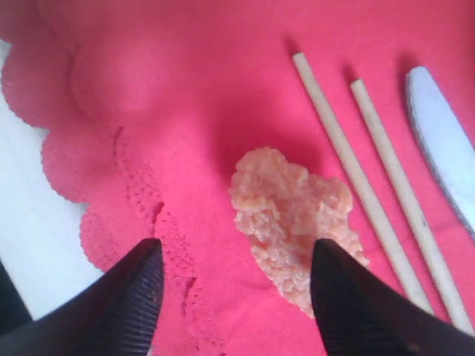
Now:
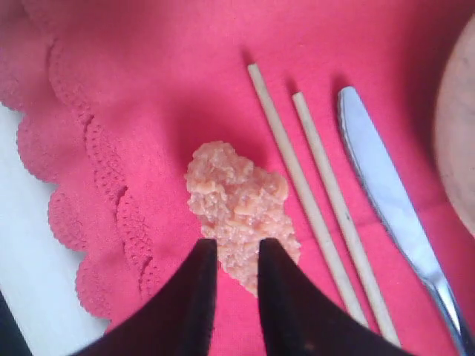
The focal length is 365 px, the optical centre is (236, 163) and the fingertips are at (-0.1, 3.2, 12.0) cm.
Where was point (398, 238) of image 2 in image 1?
out of view
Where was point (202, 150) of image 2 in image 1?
[246, 160]
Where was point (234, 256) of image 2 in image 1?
[292, 281]
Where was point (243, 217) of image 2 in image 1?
[301, 237]
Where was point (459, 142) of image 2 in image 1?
out of view
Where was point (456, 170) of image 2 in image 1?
out of view
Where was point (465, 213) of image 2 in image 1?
out of view
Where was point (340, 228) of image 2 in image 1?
[413, 236]
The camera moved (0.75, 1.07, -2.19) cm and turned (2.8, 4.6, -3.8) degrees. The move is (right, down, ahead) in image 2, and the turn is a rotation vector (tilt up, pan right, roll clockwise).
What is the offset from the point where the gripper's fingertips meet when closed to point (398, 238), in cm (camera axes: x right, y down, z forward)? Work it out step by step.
Match in image 1: out of view, so can't triangulate
Estimated depth ≈ 17.5 cm
Right of the camera = (x - centre x) · depth / focal length = (398 - 236) · 17.5 / 365 = 7.8 cm
Down from the camera = (y - centre y) · depth / focal length = (238 - 163) · 17.5 / 365 = 3.6 cm
From the fingertips = (right, down, depth) - fingertips = (7.8, 3.6, 17.5) - (-0.1, 3.2, 12.0) = (7.9, 0.4, 5.5) cm
If I closed now, would that point be between the fingertips? no
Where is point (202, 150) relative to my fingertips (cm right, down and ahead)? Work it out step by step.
Match in image 1: (246, 160)
Lens distortion: small
Corrected for the turn = (246, 160) rotated by (-2.8, -4.6, 3.8) degrees = (216, 178)
Shift in y = 178 - 150 = 28 px
Pixels from centre = 178 - 163 = 15 px
Depth = (focal length · move down - pixels from centre · move ahead) / shift = (365 · 1.07 - 15 · (-2.19)) / 28 = (390.55 - (-32.85)) / 28 = 423.4 / 28 = 15.1 cm
Right of the camera = (x - centre x) · depth / focal length = (202 - 236) · 15.1 / 365 = -1.4 cm
Down from the camera = (y - centre y) · depth / focal length = (150 - 163) · 15.1 / 365 = -0.5 cm
From the fingertips = (right, down, depth) - fingertips = (-1.4, -0.5, 15.1) - (-0.1, 3.2, 12.0) = (-1.3, -3.7, 3.1) cm
If I closed now, would that point be between the fingertips? no
